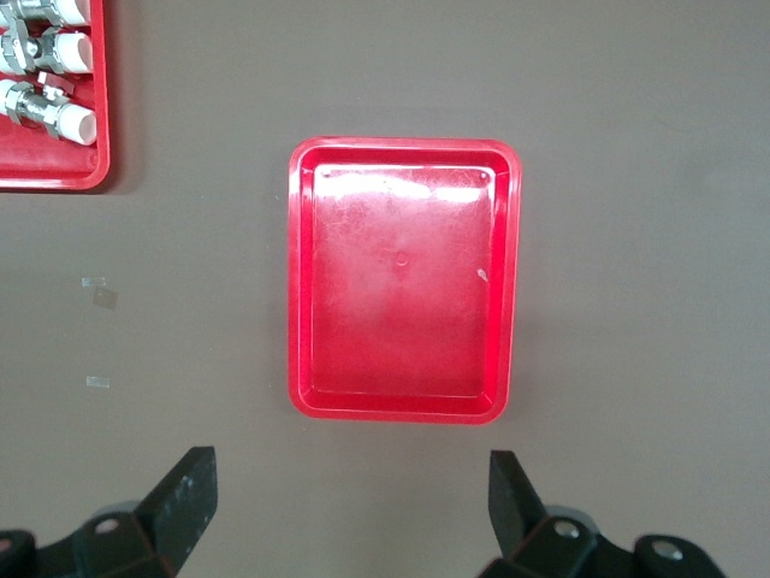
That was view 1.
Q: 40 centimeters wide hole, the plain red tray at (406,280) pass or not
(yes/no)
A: yes
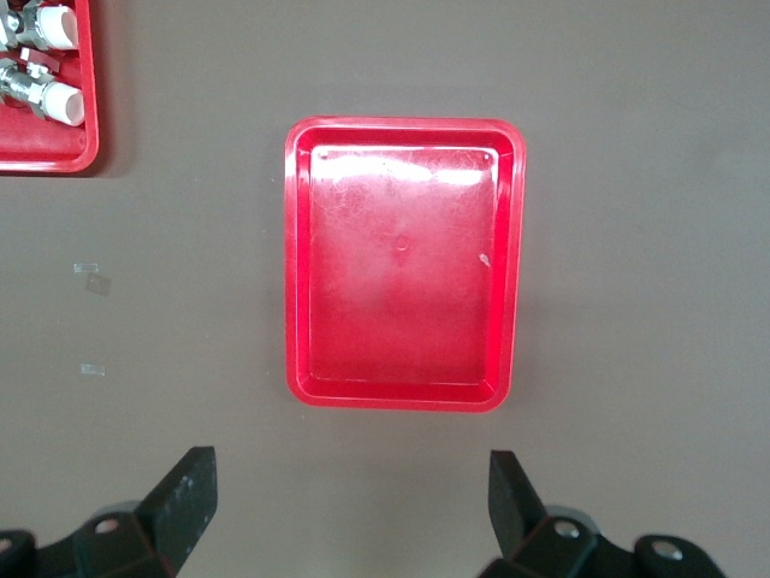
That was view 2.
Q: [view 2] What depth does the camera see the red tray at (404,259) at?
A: approx. 55.6 centimeters
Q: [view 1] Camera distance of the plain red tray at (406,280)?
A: approx. 57.2 centimeters
